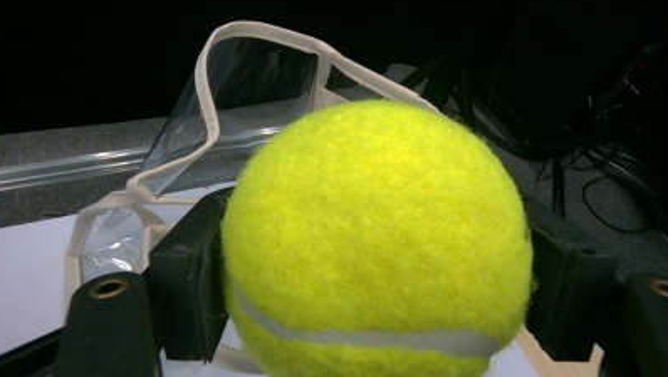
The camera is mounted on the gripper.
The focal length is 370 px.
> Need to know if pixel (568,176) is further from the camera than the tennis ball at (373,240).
Yes.
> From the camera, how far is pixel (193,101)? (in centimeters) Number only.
25.9
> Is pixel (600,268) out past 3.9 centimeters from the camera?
Yes.
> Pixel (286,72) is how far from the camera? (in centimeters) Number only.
28.4
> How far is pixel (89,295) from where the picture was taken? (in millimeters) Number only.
61
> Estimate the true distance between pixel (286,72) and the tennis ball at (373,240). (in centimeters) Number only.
25.0
